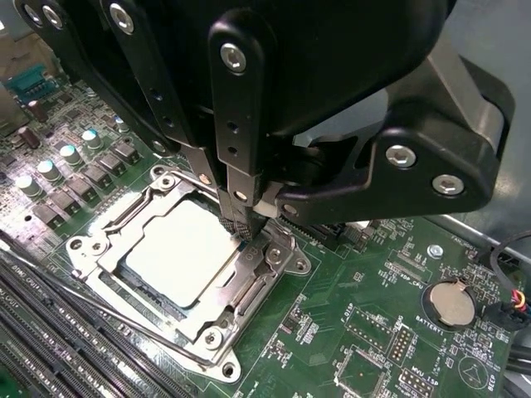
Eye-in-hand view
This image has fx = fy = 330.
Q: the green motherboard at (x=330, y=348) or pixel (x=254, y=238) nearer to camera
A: The green motherboard at (x=330, y=348), I think.
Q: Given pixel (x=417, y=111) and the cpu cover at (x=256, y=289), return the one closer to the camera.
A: Pixel (x=417, y=111) is closest.
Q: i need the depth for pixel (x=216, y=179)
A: Roughly 12 cm.
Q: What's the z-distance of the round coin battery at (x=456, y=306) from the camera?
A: 15 cm, roughly.
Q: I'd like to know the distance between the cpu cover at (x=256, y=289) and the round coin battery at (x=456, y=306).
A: My estimate is 9 cm.
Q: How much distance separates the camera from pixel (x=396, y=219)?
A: Estimated at 18 cm.
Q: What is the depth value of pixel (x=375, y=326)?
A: Somewhere near 15 cm.
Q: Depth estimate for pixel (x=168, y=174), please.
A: That's 18 cm.
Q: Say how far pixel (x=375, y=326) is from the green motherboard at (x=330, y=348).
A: Roughly 2 cm.
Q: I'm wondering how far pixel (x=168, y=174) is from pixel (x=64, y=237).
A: About 6 cm apart.
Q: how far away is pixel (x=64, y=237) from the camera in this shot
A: About 16 cm from the camera.
